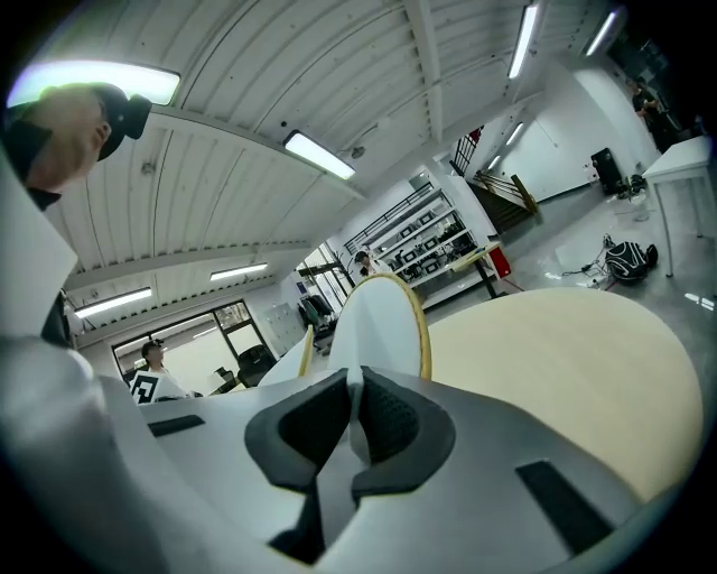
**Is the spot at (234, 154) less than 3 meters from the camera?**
Yes

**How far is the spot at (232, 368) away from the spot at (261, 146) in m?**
About 4.70 meters

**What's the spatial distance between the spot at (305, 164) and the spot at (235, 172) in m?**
About 0.82 meters

